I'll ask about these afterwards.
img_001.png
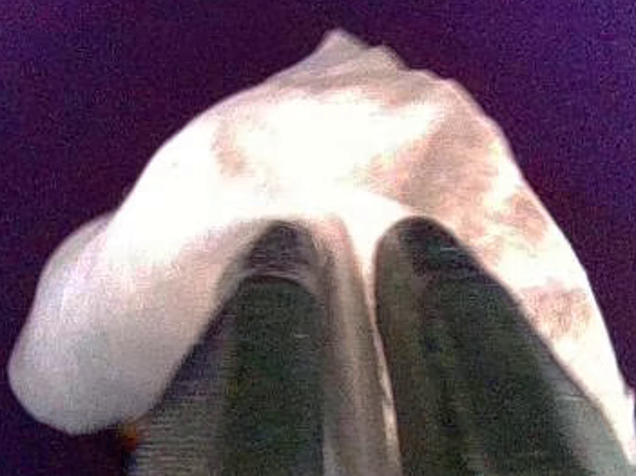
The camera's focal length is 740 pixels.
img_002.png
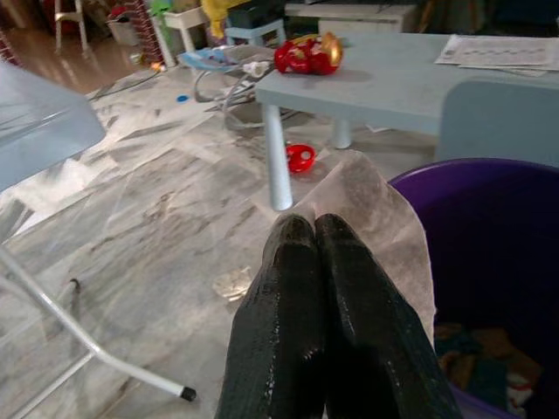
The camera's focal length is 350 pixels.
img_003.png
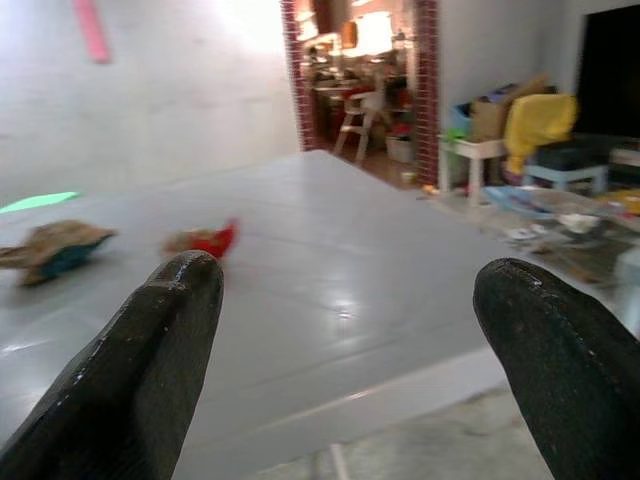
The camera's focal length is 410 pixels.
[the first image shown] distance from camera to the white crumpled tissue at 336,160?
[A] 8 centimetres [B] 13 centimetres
B
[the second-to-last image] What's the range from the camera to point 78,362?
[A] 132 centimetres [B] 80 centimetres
B
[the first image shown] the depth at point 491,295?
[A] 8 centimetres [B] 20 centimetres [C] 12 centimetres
A
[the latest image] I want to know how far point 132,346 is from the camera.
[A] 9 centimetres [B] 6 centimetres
B
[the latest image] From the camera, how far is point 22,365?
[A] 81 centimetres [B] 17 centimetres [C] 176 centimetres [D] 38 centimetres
D
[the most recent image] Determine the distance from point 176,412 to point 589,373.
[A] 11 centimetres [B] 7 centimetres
B
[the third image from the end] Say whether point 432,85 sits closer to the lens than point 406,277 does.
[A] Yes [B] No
B
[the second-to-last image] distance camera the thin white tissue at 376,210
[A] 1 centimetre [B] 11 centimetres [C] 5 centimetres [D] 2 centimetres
B
